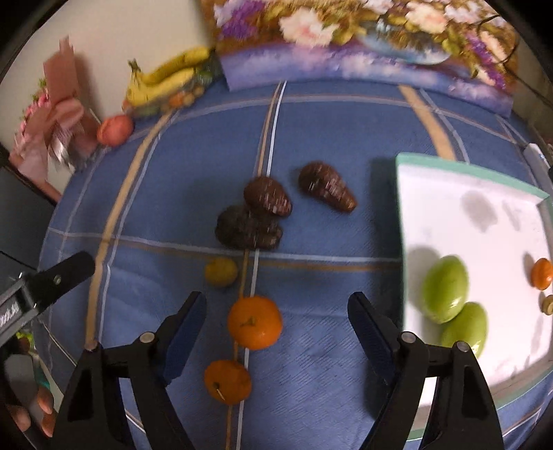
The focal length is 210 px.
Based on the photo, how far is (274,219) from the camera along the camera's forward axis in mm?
175

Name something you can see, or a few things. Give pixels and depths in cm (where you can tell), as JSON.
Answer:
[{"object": "small yellow-green fruit", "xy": [221, 272], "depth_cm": 16.4}, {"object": "flower painting", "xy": [363, 41]}, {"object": "red apple", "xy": [115, 129], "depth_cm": 30.4}, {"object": "white tray", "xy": [449, 180], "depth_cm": 15.8}, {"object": "blue checked tablecloth", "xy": [328, 138], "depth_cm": 21.2}, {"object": "pink wrapped bouquet", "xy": [55, 114]}]

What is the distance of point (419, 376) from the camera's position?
1.84 inches

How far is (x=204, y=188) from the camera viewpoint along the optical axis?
22.3 cm

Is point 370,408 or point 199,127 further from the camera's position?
point 199,127

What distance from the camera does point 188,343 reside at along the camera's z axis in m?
0.08

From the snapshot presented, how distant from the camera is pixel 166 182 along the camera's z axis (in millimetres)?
244

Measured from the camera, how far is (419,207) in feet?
0.53

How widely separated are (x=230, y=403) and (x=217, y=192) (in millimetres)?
197

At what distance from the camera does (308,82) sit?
10.71 inches

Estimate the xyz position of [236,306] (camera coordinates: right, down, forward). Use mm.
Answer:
(-28, 48, 143)

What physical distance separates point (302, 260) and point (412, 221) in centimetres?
10.6

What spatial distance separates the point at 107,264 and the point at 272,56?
1.304 feet

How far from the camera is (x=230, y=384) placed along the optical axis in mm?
121

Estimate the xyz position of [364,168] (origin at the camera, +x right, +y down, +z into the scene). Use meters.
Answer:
(0.088, -0.070, 0.190)

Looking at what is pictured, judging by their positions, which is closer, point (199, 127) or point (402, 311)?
point (402, 311)

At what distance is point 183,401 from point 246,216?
0.601 feet

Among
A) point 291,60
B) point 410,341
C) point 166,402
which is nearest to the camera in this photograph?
point 166,402
